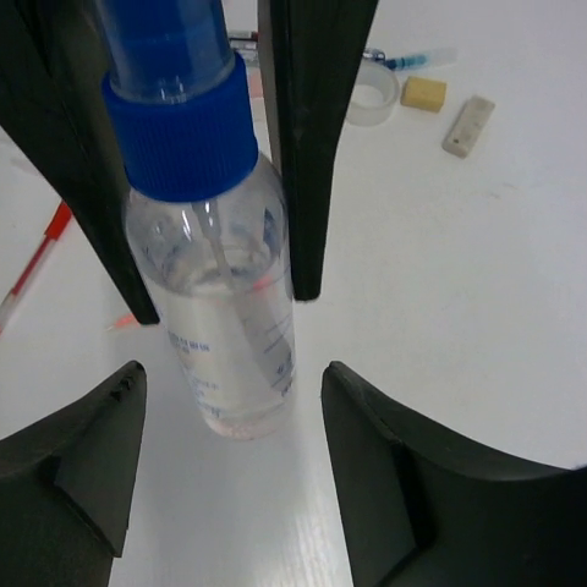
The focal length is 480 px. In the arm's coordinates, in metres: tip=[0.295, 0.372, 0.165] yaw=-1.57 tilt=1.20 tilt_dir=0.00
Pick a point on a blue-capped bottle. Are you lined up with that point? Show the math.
Blue-capped bottle: pixel (204, 210)
Going straight down, the gripper lands at: (233, 372)
Offset right in the image ≈ -0.003 m
Offset up in the image ≈ 0.010 m
Image right, in the arm's axes = (cos(yaw), sin(yaw)) = (cos(-1.57), sin(-1.57)) = (0.001, -1.000)
Image up, in the arm's axes = (-sin(yaw), cos(yaw)) = (1.000, 0.001)
Move = offset right × image right + offset up × image up = -0.003 × (0.001, -1.000) + 0.010 × (1.000, 0.001) = (0.010, 0.003) m
Goal = tip + move = (0.295, 0.372) + (0.010, 0.003) = (0.305, 0.375) m
Length of the move = √(0.010² + 0.003²) = 0.010 m
Lined up (within 0.02 m)? 0.010 < 0.02, so yes
